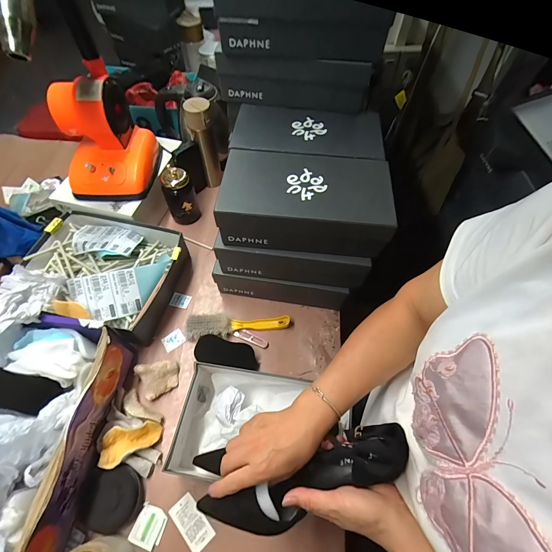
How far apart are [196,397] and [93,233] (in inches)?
18.08

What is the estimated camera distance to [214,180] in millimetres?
896

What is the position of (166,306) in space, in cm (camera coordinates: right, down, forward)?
(-25.7, 7.1, 69.9)

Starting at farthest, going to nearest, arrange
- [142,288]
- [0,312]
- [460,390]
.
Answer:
1. [142,288]
2. [0,312]
3. [460,390]

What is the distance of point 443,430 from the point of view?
0.26 m

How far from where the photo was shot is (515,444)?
20.6cm

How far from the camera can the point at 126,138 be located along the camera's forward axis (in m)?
0.70

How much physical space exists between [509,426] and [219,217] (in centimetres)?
43.5

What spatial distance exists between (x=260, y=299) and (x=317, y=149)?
353 millimetres

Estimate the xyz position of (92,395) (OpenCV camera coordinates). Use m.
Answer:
(-0.307, 0.199, 0.499)

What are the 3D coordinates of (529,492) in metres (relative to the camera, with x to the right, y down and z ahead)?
(0.166, 0.141, 0.195)

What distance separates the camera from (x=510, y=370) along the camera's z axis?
212 millimetres

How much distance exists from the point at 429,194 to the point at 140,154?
83.0cm

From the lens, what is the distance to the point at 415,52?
0.76 m

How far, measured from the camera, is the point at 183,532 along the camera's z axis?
0.50m

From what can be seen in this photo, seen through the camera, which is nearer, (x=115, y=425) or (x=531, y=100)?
(x=115, y=425)

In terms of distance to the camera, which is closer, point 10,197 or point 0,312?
point 0,312

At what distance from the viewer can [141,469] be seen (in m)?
0.53

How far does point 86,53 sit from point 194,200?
353mm

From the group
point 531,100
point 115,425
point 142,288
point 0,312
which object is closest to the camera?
point 0,312

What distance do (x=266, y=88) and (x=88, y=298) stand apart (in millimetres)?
571

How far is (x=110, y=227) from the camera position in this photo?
729 mm

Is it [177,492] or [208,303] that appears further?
[208,303]
